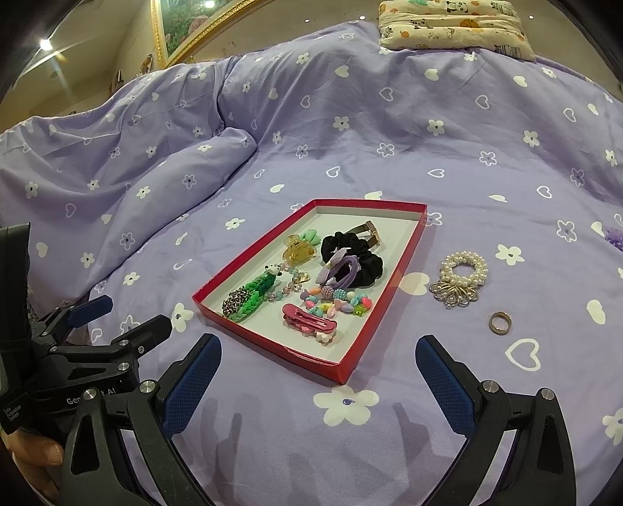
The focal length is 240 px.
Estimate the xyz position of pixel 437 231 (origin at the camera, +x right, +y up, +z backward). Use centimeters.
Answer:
(17.2, 5.2, -31.0)

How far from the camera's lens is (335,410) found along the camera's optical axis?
0.449ft

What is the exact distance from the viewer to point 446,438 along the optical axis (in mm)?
107

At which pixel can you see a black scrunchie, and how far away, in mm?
[372, 263], 255 mm

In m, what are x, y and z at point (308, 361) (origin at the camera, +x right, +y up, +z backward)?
(-0.006, -0.068, -0.163)

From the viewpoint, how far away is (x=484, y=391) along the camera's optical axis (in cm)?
5.9

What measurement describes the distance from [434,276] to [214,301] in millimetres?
267

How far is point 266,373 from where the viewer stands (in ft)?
0.589

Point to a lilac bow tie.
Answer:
[342, 272]

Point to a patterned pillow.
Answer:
(451, 27)

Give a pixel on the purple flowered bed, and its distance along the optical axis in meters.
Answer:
(389, 136), 0.495 meters

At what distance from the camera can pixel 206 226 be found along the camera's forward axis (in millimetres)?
499

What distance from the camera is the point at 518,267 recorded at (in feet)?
0.692

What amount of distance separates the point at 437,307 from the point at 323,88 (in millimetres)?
609

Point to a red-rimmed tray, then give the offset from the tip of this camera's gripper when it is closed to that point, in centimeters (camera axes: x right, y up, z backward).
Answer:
(383, 307), offset (5.9, 0.0, -7.9)

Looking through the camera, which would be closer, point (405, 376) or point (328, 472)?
point (328, 472)

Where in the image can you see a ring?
(500, 323)

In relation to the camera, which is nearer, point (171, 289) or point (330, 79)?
point (171, 289)

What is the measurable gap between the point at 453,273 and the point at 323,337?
0.151m

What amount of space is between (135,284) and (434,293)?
0.496 meters

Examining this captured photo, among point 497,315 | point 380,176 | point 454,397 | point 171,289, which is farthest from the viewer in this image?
point 380,176

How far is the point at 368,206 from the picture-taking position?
385 millimetres

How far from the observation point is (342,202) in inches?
16.15
